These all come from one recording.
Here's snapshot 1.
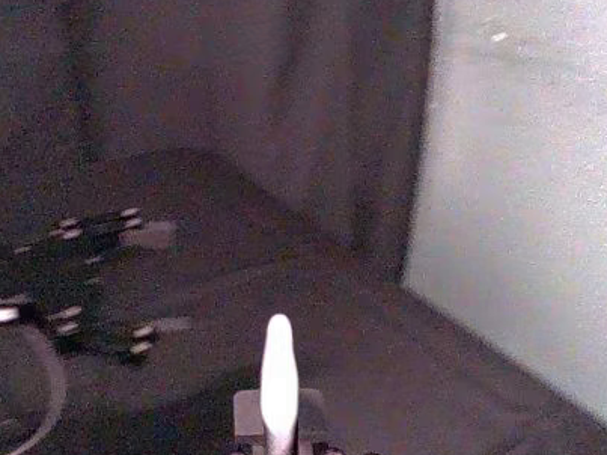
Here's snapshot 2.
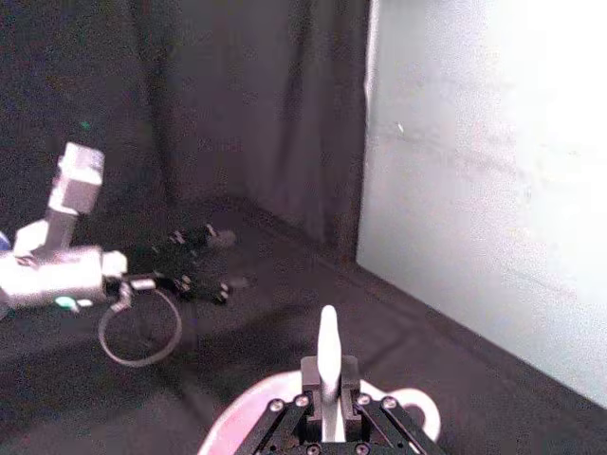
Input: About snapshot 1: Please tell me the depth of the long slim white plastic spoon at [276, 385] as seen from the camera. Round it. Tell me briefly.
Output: Around 0.15 m.
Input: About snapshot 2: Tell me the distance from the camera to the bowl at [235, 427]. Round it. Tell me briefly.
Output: About 0.32 m from the camera.
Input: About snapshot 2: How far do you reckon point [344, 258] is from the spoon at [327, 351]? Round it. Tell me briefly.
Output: Best guess: 0.53 m.
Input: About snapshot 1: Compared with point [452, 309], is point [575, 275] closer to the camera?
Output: Yes.
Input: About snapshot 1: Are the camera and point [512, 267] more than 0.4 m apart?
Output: Yes.
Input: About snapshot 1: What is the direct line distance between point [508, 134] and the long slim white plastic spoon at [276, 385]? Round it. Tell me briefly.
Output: roughly 0.72 m
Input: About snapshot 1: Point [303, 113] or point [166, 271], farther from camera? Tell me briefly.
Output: Point [303, 113] is further away.
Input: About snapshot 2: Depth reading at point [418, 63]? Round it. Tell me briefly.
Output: Depth: 0.79 m.
